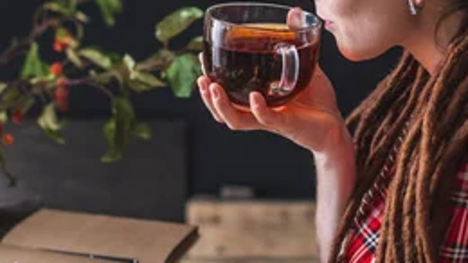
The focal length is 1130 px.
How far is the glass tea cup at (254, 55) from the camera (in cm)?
134.8
